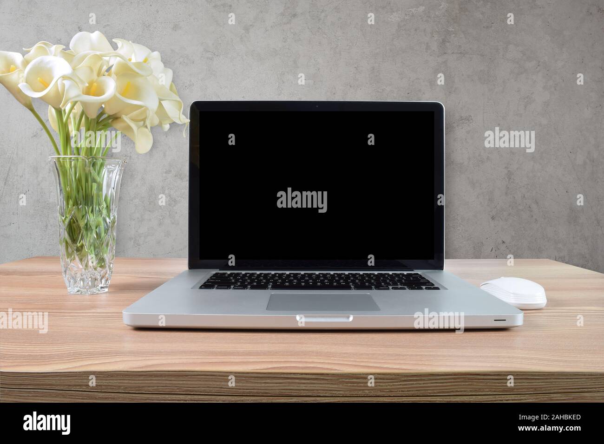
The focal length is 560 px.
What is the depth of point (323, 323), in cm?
45.5
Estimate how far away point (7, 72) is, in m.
0.574
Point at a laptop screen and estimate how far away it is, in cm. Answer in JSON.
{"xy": [316, 188], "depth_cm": 69.9}
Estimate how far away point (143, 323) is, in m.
0.454
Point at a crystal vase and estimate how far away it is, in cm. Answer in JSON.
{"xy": [87, 220], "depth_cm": 58.8}
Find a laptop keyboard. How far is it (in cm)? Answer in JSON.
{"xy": [317, 281], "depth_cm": 58.9}
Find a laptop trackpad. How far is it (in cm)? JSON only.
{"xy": [322, 302], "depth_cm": 50.6}
